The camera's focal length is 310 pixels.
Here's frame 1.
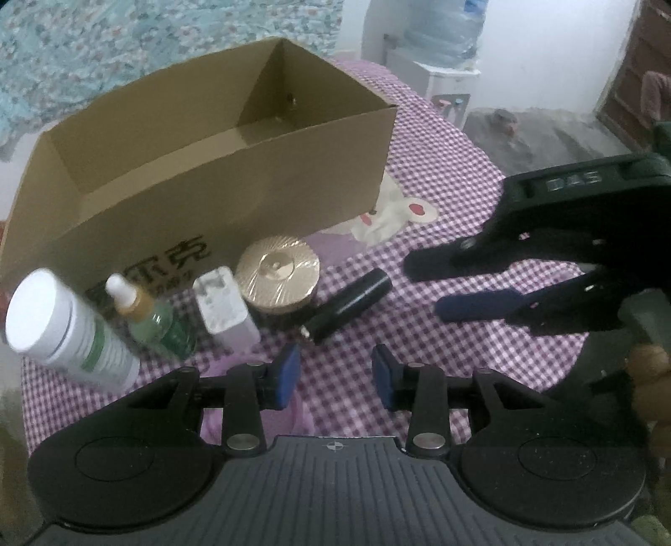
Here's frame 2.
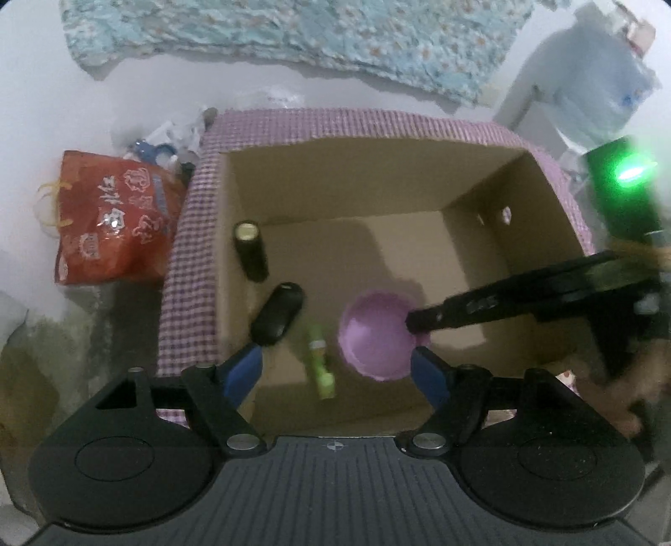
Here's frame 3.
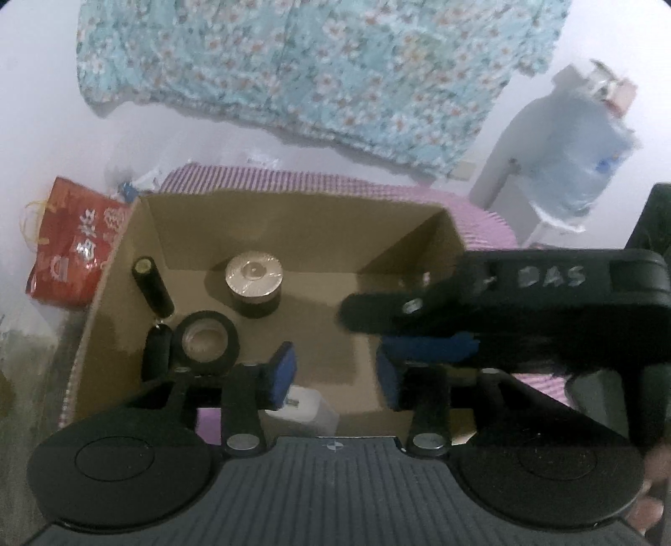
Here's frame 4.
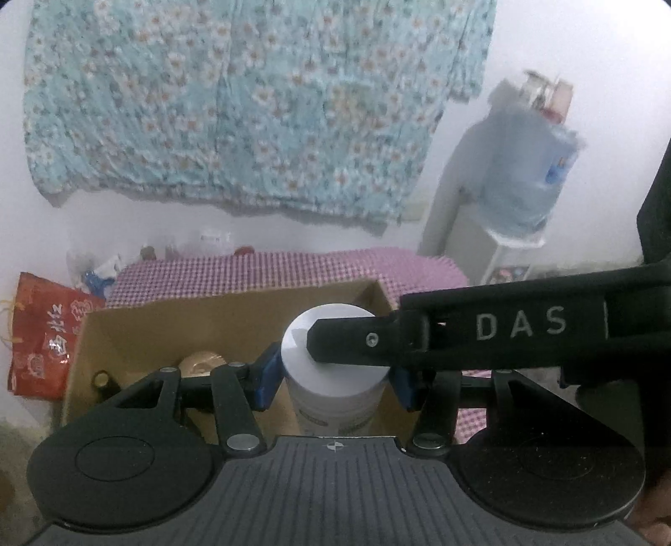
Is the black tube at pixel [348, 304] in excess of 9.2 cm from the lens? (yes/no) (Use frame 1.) Yes
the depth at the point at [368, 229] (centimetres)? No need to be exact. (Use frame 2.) 32
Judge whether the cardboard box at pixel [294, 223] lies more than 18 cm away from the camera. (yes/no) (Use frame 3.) Yes
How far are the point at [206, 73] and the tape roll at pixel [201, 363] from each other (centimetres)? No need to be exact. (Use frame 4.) 65
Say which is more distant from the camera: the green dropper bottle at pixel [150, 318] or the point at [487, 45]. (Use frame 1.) point at [487, 45]
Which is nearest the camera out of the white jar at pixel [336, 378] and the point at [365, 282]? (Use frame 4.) white jar at pixel [336, 378]
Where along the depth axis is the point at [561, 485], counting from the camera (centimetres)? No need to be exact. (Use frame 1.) 4
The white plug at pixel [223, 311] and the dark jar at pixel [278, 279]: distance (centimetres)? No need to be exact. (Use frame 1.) 4
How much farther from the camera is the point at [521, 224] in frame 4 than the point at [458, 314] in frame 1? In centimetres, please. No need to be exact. 64
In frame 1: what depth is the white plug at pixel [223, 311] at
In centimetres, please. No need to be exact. 17
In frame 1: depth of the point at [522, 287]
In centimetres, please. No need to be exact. 24
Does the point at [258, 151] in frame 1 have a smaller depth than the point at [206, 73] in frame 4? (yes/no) Yes
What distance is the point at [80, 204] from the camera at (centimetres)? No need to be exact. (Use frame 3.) 55
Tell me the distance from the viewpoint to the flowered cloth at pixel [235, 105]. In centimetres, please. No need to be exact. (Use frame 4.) 65
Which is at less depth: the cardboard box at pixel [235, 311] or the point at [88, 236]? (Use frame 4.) cardboard box at pixel [235, 311]
